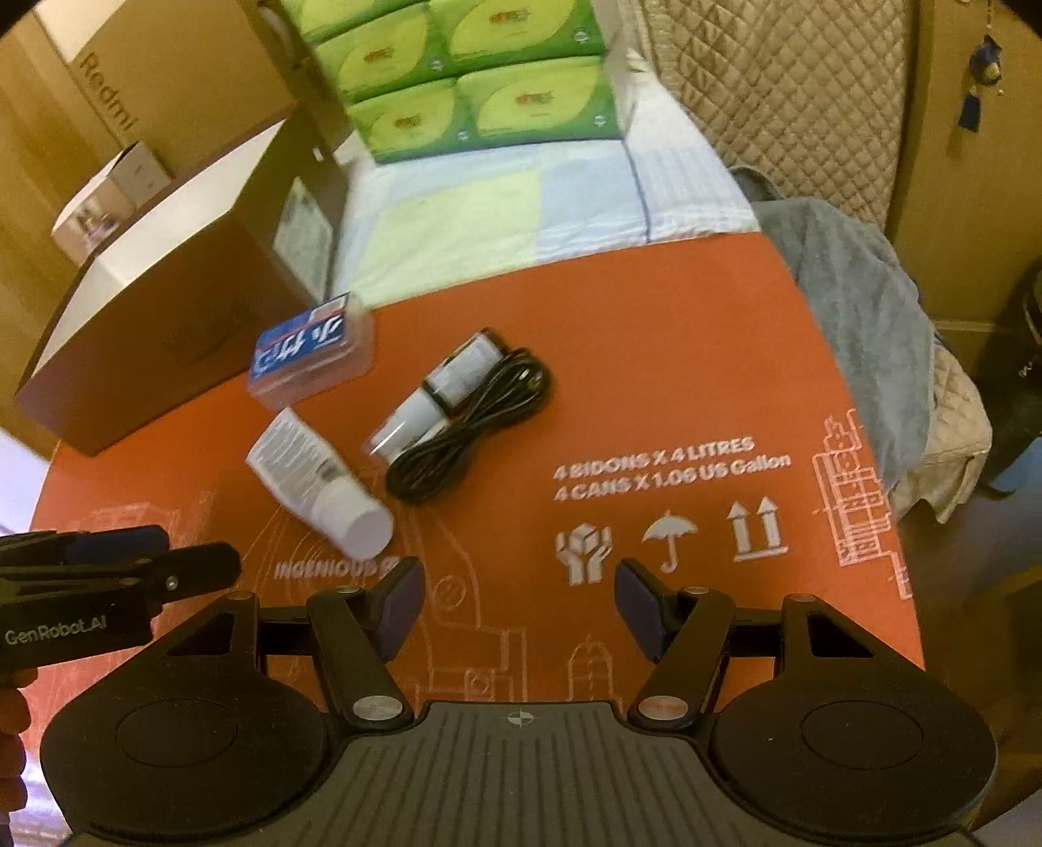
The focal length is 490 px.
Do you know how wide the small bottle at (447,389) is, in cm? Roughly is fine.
2 cm, roughly.
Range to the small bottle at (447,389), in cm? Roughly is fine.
About 24 cm from the camera.
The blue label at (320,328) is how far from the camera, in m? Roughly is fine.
About 0.28 m from the camera.
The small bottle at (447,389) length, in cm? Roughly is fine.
Around 9 cm, longest side.
